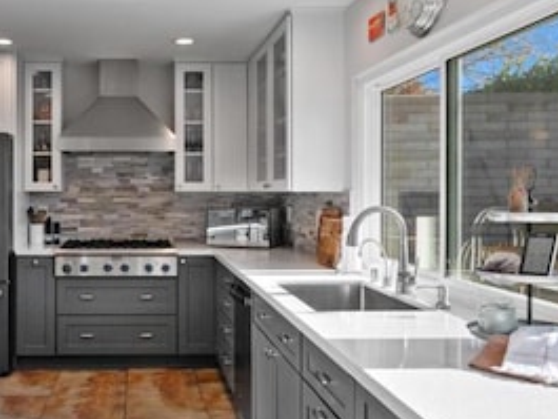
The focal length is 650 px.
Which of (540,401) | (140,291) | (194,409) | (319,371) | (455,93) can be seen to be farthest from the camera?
(140,291)

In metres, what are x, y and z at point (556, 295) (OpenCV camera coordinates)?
(0.82, 0.26, 2.21)

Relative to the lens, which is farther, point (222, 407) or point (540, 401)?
point (222, 407)

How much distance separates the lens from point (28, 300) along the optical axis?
4.42 metres

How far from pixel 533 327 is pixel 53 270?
3.51 meters

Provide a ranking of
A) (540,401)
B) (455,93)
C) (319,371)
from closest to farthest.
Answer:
1. (540,401)
2. (319,371)
3. (455,93)

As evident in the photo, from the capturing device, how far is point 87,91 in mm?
5000

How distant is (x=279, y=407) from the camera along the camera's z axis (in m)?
2.68

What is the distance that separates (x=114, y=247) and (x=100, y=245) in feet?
0.45

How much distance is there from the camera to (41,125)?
474cm

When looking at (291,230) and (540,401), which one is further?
(291,230)

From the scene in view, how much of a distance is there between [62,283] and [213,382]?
1.26m

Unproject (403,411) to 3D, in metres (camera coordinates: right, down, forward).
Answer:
(0.24, 0.41, 1.41)

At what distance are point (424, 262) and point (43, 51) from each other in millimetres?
2981

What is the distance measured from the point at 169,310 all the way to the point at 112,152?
4.53 feet

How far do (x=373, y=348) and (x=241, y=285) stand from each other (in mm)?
1805

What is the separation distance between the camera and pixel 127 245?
4.86 meters

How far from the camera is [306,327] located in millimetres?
2157

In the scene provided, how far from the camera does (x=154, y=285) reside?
181 inches

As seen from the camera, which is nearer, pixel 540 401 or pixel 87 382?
pixel 540 401

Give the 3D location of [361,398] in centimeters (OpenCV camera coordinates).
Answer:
(19, 48, 176)

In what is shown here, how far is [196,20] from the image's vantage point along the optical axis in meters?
3.74

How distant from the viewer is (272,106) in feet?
13.6
